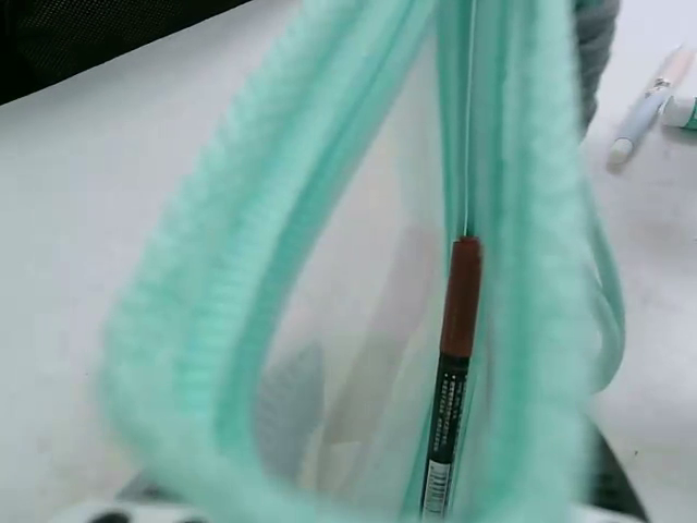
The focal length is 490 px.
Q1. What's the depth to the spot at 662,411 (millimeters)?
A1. 217

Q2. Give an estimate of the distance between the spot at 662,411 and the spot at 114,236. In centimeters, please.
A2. 33.1

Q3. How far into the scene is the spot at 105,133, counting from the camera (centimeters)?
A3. 39.9

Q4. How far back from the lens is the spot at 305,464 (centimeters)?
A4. 19.2

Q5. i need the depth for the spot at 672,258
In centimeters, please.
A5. 26.2

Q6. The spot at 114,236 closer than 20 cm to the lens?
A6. No.

